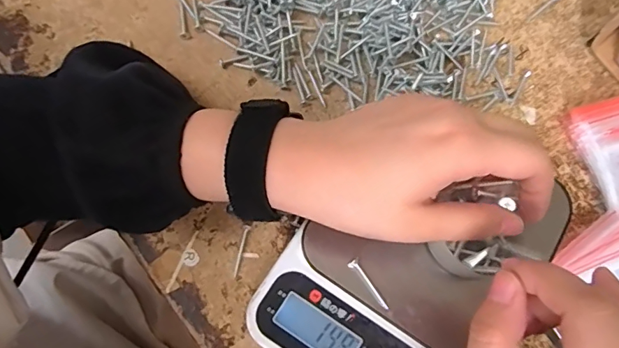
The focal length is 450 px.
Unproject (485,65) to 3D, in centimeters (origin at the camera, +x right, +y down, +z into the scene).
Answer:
(14.2, -8.8, 35.7)

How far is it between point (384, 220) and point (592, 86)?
10.42 inches

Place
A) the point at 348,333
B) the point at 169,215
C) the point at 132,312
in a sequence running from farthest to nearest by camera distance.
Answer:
the point at 132,312 > the point at 348,333 > the point at 169,215

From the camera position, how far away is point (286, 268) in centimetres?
28.1

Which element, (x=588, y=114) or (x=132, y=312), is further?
(x=132, y=312)

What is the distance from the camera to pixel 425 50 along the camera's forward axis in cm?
35.0

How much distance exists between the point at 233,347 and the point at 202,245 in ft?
0.220

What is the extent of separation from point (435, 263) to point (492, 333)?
0.351 feet

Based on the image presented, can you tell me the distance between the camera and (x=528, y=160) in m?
0.201

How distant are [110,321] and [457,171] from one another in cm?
34.5

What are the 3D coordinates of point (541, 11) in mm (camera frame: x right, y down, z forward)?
(199, -140, 379)

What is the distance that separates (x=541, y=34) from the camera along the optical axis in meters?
0.372

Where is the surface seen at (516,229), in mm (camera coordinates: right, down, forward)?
(104, 28, 225)

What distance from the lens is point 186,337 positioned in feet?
1.437

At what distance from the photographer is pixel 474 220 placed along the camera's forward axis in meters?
0.216

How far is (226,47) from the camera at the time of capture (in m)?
0.342

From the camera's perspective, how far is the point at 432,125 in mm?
206

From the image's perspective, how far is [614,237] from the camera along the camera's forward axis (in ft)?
1.002

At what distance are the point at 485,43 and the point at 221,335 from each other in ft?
0.971

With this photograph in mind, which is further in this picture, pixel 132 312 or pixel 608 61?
pixel 132 312

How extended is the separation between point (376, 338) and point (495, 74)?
0.226m

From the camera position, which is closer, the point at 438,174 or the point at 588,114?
the point at 438,174

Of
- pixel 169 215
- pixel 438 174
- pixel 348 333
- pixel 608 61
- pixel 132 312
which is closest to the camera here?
pixel 438 174
